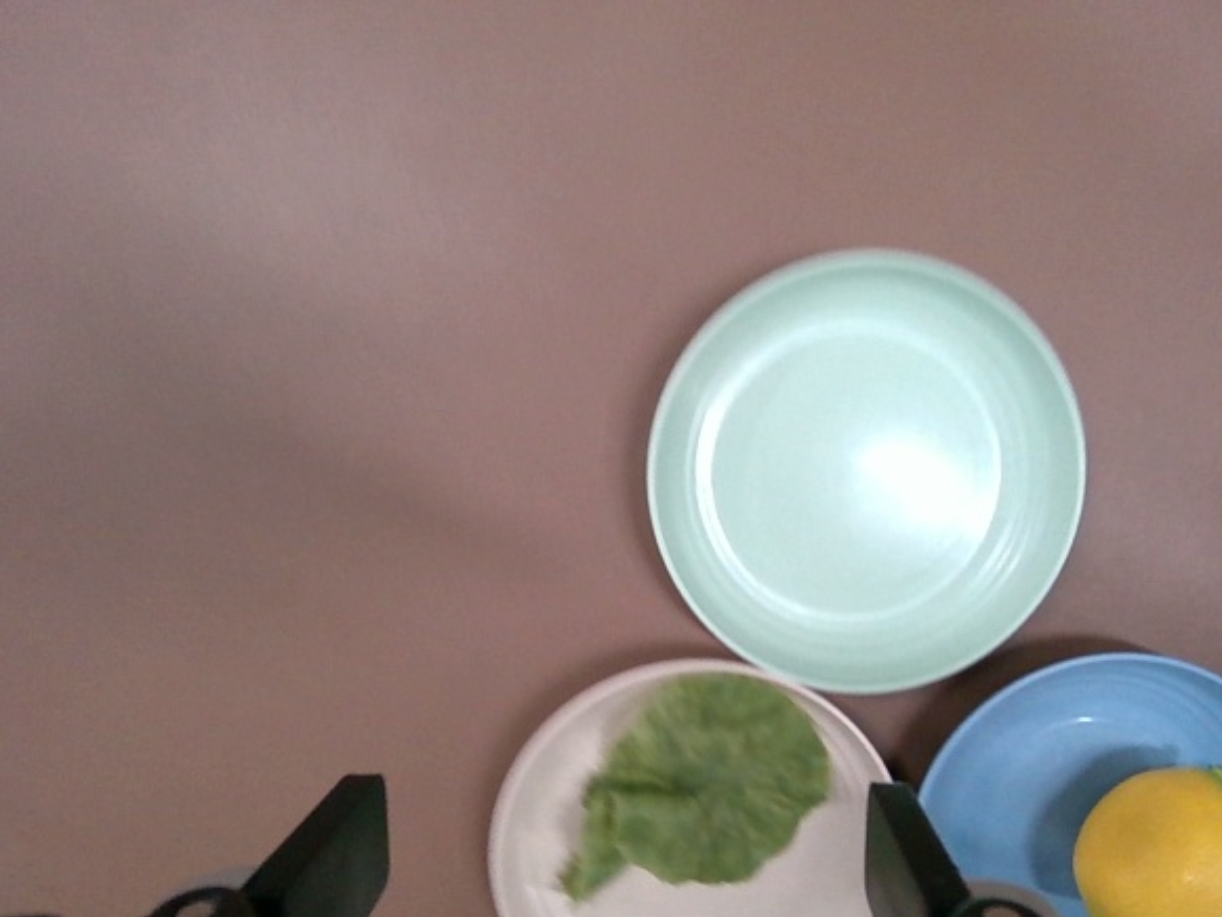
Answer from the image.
<question>Planning a pinch grasp on the pale green plate at x=867, y=474: how wide is it?
(A) 638 mm
(B) 200 mm
(C) 357 mm
(D) 112 mm</question>
<answer>B</answer>
<question>what depth is the pale green plate at x=867, y=474 at
(A) 555 mm
(B) 384 mm</question>
<answer>B</answer>
<question>Work out how far the lemon is from the camera's viewpoint.
(A) 345 mm
(B) 166 mm
(C) 80 mm</question>
<answer>A</answer>
